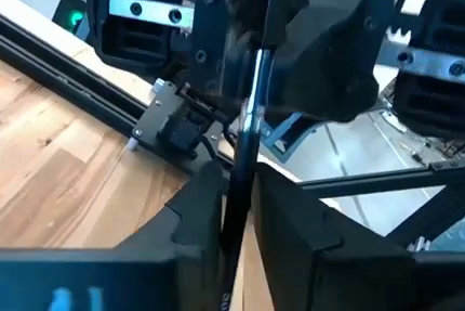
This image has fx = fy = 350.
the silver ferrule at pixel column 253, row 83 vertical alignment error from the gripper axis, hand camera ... up: 1.3 inches
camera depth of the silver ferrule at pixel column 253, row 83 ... 3.6 inches
